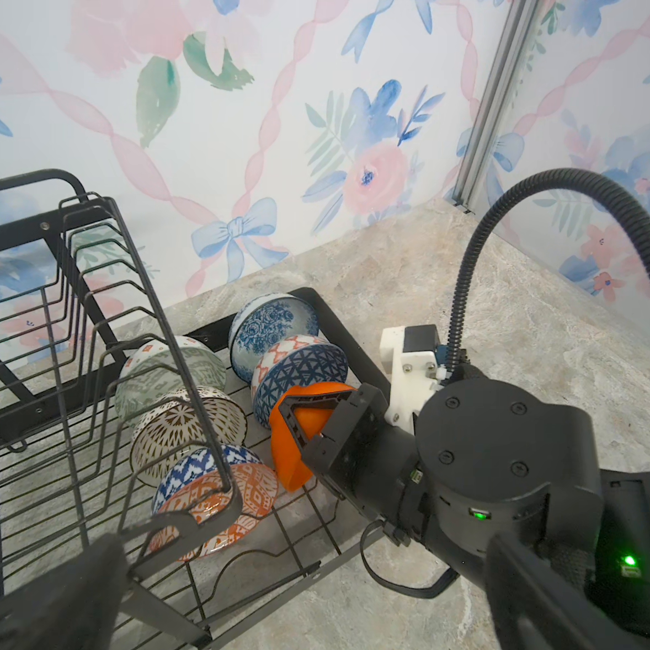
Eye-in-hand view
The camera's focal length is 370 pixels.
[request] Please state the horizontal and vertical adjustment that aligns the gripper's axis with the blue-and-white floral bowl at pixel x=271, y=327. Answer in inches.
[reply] 1.4 inches to the left; 3.7 inches down
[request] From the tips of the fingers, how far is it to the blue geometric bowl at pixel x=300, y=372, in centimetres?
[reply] 27.9 centimetres
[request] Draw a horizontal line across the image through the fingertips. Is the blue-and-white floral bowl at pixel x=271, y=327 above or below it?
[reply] above
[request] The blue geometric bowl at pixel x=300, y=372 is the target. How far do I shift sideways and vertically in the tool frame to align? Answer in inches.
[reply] 0.1 inches to the left; 4.2 inches down
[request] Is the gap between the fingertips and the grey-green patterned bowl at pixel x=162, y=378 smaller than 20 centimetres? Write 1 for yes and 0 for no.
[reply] 0
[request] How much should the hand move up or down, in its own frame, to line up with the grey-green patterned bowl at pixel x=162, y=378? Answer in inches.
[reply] 4.3 inches down
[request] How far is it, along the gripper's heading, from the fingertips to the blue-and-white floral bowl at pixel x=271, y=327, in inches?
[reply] 13.2 inches
